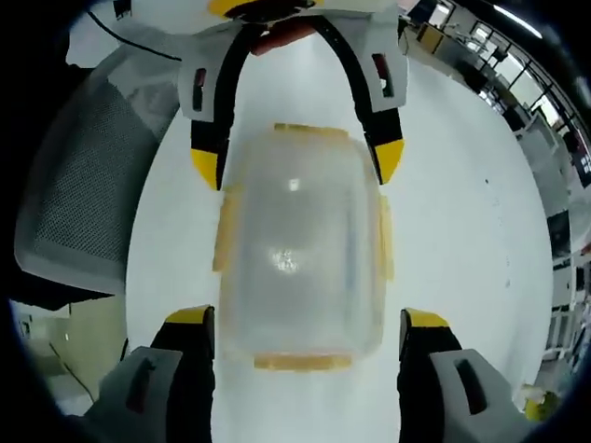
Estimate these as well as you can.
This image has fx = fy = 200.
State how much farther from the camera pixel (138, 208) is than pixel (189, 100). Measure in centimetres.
11.4
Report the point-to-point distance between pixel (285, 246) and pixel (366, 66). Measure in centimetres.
16.6
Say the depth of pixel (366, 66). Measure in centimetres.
7.0
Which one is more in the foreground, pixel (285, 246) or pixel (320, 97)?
pixel (285, 246)
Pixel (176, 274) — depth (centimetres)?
17.8
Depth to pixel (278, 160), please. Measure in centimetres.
22.5
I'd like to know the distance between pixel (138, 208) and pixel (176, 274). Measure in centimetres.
10.9
